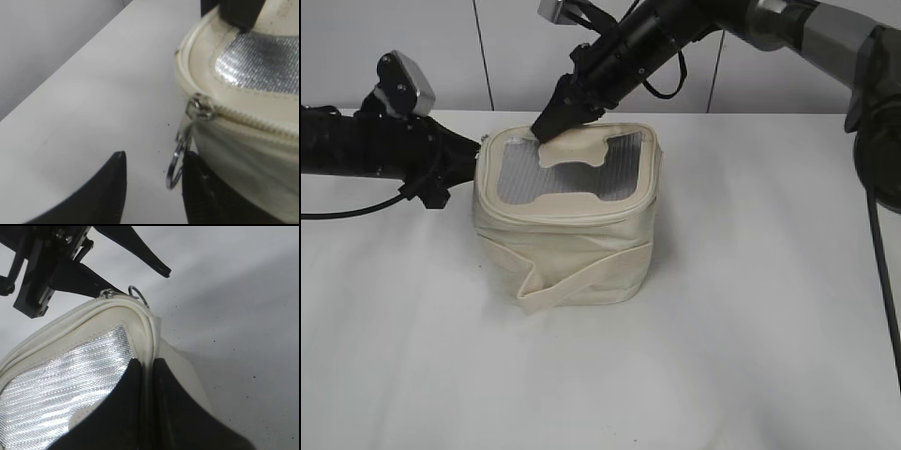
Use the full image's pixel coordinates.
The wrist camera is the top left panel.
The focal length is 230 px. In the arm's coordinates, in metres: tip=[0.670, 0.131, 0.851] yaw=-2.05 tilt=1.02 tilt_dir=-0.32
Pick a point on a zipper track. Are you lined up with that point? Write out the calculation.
Zipper track: pixel (252, 120)
Going straight down, the gripper lands at: (179, 210)
Error right in the image: about 0.043 m
Error up in the image: about -0.001 m
Image right, in the arm's axes = (cos(yaw), sin(yaw)) = (cos(-2.05), sin(-2.05)) = (-0.461, -0.887)
Image up, in the arm's axes = (-sin(yaw), cos(yaw)) = (0.887, -0.461)
Move = error right * image right + error up * image up = 0.043 * (-0.461, -0.887) + (-0.001) * (0.887, -0.461) = (-0.021, -0.038) m
Goal = tip + move = (0.670, 0.131) + (-0.021, -0.038) = (0.649, 0.093) m
Distance to move = sqrt((-0.021)^2 + (-0.038)^2) = 0.043 m
Lined up (within 0.02 m)? 0.043 >= 0.02, so no
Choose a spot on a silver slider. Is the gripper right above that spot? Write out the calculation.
Silver slider: pixel (201, 106)
Going straight down, the gripper lands at: (179, 210)
Error right in the image: about 0.028 m
Error up in the image: about 0.009 m
Image right, in the arm's axes = (cos(yaw), sin(yaw)) = (cos(-2.05), sin(-2.05)) = (-0.461, -0.887)
Image up, in the arm's axes = (-sin(yaw), cos(yaw)) = (0.887, -0.461)
Move = error right * image right + error up * image up = 0.028 * (-0.461, -0.887) + 0.009 * (0.887, -0.461) = (-0.005, -0.029) m
Goal = tip + move = (0.670, 0.131) + (-0.005, -0.029) = (0.665, 0.102) m
Distance to move = sqrt((-0.005)^2 + (-0.029)^2) = 0.029 m
Lined up (within 0.02 m)? 0.029 >= 0.02, so no
